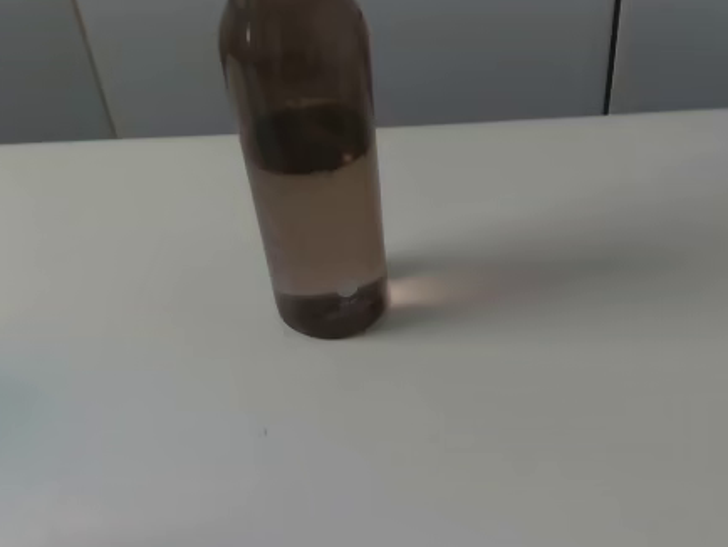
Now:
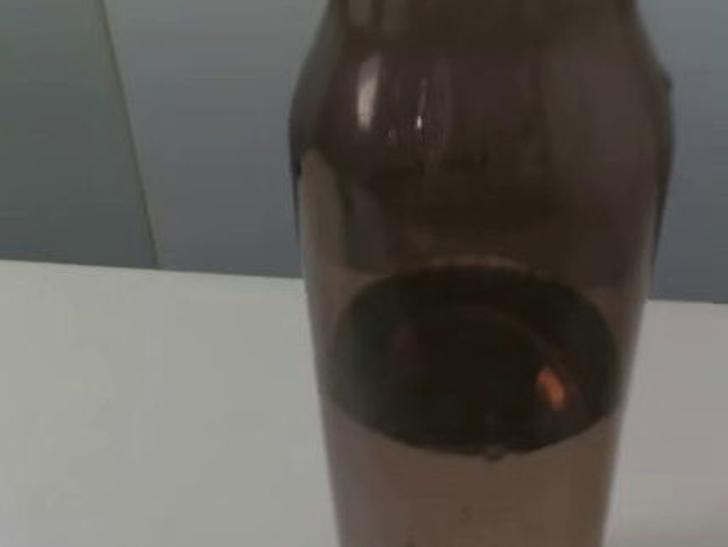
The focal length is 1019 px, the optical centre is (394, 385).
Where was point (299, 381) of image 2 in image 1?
[230, 194]
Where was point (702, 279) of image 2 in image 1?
[482, 109]
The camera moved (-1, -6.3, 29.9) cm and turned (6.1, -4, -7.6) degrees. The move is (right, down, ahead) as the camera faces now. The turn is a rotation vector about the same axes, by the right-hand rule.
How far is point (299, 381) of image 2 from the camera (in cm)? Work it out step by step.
Same point in image 1: (230, 194)
Lens distortion: small
With the camera's turn undone = (230, 194) rotated by (-6.1, 4, 7.6) degrees = (323, 291)
Disparity in y = 291 − 381 = -90 px
Pixels from centre = 291 − 385 = -94 px
Depth = (focal length × move down − pixels from centre × move ahead) ÷ disparity = (1019 × (-6.3) − (-94) × 29.9) ÷ (-90) = (-6419.7 − (-2810.6)) ÷ (-90) = -3609.1 ÷ (-90) = 40.1 cm
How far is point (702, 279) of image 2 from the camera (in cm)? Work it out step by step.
Same point in image 1: (482, 109)
Lens distortion: small
With the camera's turn undone = (482, 109) rotated by (-6.1, 4, 7.6) degrees = (580, 239)
Disparity in x = 580 − 702 = -122 px
Pixels from centre = 580 − 394 = 186 px
Depth = (focal length × move right − pixels from centre × move ahead) ÷ disparity = (1019 × (-1) − 186 × 29.9) ÷ (-122) = (-1019 − 5561.4) ÷ (-122) = -6580.4 ÷ (-122) = 53.9 cm
